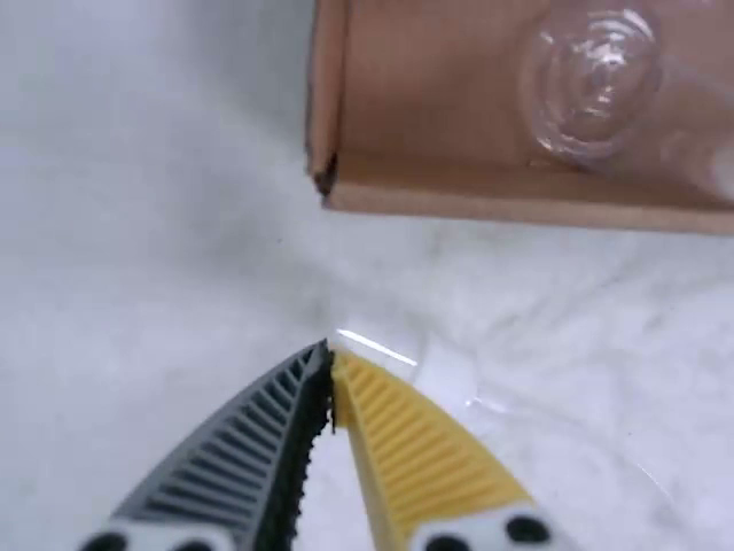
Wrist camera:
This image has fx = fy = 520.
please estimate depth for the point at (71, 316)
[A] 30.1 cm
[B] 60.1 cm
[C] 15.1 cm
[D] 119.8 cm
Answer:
C
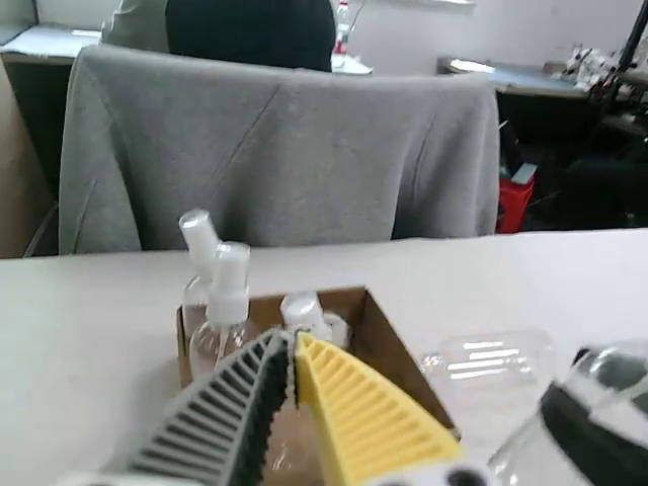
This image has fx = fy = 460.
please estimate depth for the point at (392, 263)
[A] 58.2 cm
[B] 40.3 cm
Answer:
A
